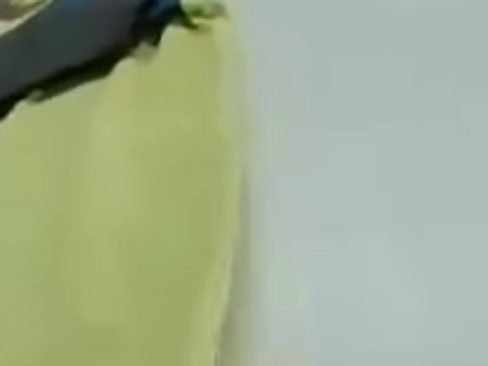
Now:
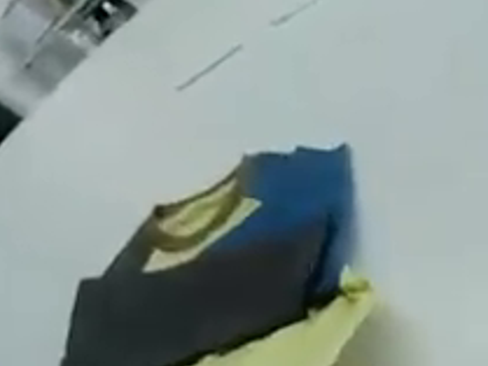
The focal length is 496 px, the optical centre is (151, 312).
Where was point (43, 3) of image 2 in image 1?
out of view
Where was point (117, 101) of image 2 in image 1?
out of view
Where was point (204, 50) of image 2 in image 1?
out of view
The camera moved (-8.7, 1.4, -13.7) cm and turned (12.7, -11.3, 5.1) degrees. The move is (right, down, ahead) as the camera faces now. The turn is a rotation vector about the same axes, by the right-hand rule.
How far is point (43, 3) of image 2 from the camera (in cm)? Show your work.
In image 1: out of view, so can't triangulate
Depth by eye ~ 240.0 cm
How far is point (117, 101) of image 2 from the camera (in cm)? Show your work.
In image 1: out of view, so can't triangulate
Depth by eye ~ 84.9 cm
